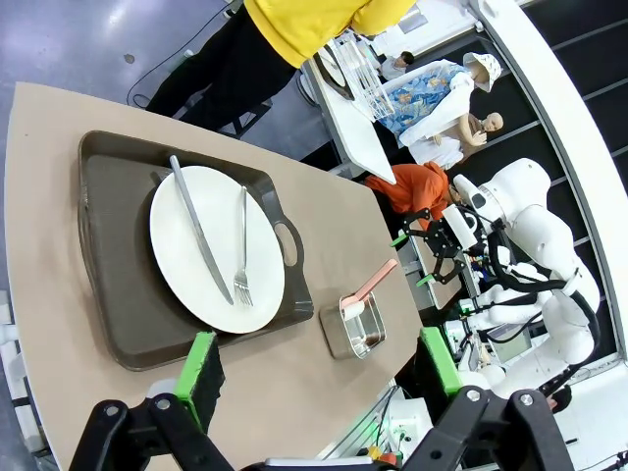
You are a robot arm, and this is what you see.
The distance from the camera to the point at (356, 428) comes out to 886 millimeters.
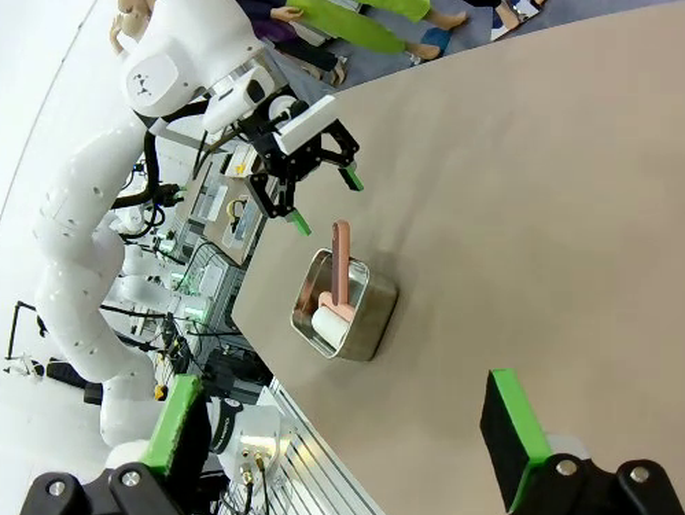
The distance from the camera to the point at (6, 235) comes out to 3554 millimeters.
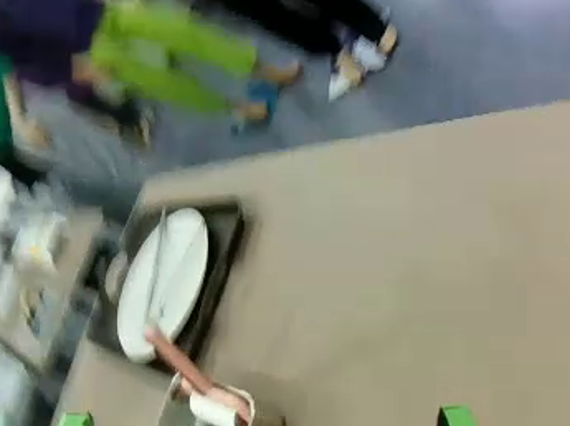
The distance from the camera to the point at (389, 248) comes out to 638 millimeters.
